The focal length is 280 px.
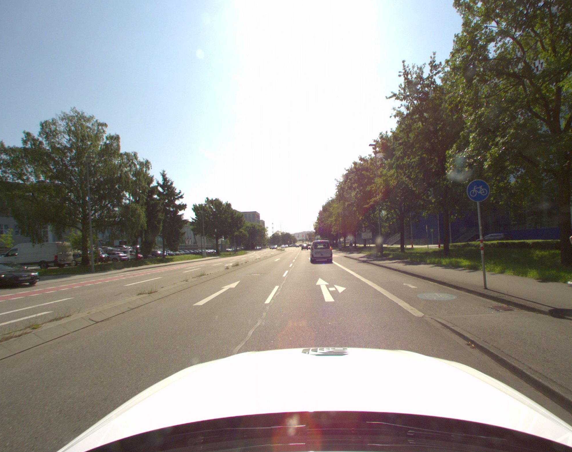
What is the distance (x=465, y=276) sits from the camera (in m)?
9.10

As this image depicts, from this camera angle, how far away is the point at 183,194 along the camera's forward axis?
45.8m

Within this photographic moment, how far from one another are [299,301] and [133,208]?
2957 cm

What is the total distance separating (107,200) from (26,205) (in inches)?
258

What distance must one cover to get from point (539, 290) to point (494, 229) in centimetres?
5322

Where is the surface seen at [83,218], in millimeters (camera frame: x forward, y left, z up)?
(29965, 19311, 609)

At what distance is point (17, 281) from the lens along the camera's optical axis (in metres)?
18.1

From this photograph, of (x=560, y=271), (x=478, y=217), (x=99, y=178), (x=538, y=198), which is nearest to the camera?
(x=560, y=271)

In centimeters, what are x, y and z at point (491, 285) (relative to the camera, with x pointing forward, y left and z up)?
(715, -584, -166)

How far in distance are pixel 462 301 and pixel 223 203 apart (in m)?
69.6

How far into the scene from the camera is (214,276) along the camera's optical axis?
13.9 metres

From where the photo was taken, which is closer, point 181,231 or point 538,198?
point 538,198

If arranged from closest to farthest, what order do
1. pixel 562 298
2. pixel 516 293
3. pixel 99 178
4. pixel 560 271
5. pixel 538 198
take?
pixel 562 298 < pixel 516 293 < pixel 560 271 < pixel 538 198 < pixel 99 178

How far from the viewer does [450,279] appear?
8856 mm

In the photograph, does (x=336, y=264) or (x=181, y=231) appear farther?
(x=181, y=231)

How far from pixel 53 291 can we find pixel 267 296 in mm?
11433

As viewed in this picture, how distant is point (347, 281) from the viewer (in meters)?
10.2

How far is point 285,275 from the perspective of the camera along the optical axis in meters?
13.5

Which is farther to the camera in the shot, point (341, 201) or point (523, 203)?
point (341, 201)

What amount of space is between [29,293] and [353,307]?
15.0 meters

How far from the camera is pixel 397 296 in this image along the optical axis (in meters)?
7.10

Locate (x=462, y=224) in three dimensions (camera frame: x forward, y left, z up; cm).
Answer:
(4831, -3299, 33)

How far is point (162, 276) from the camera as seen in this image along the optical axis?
17.4m
